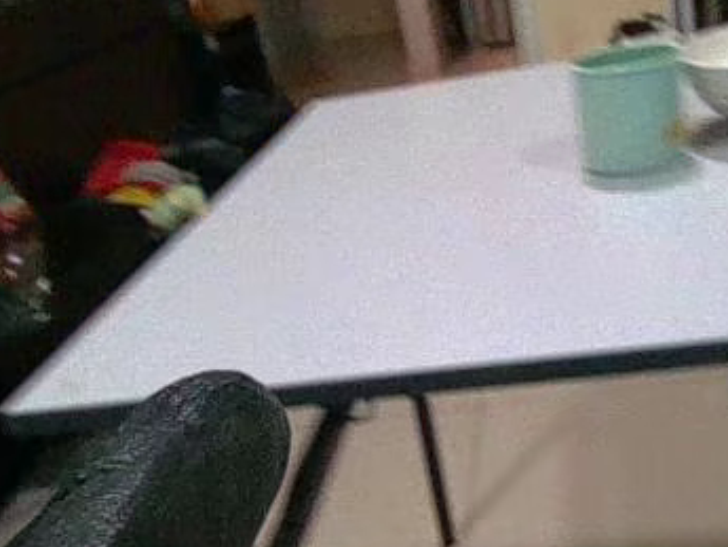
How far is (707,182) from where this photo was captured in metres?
0.534

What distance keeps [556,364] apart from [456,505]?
0.925 meters

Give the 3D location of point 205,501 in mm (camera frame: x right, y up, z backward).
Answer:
(-14, -21, -80)

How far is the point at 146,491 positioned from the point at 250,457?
2.1cm

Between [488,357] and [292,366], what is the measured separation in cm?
10.2

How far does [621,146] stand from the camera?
0.566m

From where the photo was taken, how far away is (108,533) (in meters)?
0.068

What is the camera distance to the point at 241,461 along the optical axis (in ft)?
0.300

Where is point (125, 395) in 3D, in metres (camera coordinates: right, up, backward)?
(-0.121, -0.064, -0.457)

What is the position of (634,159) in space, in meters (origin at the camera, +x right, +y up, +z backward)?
(0.181, 0.076, -0.567)

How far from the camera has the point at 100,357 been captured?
1.688 ft

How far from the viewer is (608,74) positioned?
0.550 metres

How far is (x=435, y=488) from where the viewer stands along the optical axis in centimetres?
114.6

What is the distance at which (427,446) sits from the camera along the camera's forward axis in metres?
1.114

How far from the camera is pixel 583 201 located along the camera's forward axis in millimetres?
554
